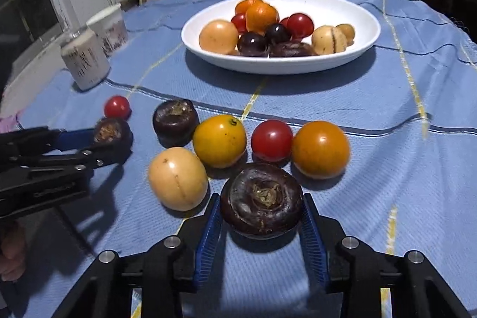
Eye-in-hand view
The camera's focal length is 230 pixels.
Question: Which way should I slide the picture under the crop box to centre the orange fruit at (321, 152), left or right?
Answer: Left

Question: Seen from the camera, which direction should I sweep my arm to get from the red cherry tomato at (118, 106) over to the orange fruit at (321, 152): left or right?
Answer: Right

Question: Suppose one were moved onto the camera's line of sight to the other, both keeping their distances. Which of the red cherry tomato at (118, 106) or the orange fruit at (321, 152) would be blocked?
Answer: The red cherry tomato

